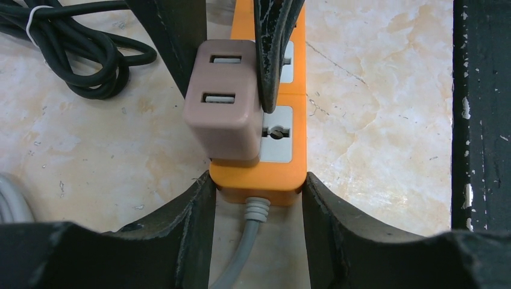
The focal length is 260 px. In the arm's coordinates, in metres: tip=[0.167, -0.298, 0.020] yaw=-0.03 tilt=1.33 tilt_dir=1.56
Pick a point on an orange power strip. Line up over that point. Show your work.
Orange power strip: at (270, 180)
Where the gripper would land: (259, 178)
Gap right in the picture ≈ 0.006 m
Gap up in the picture ≈ -0.009 m
Picture right, in the arm's axes = (cos(yaw), sin(yaw)) = (cos(-0.03), sin(-0.03)) = (1.000, -0.030)
Picture up, in the arm's axes = (-sin(yaw), cos(yaw)) = (0.030, 1.000)
Move = gap right × picture right + gap up × picture up = 0.006 × (1.000, -0.030) + (-0.009) × (0.030, 1.000) = (0.006, -0.009) m
New position = tip + move = (0.167, -0.298) + (0.006, -0.009) = (0.173, -0.307) m
Distance to move = √(0.006² + (-0.009)²) = 0.011 m
Lined up before the move (within 0.02 m)? 0.011 < 0.02, so yes
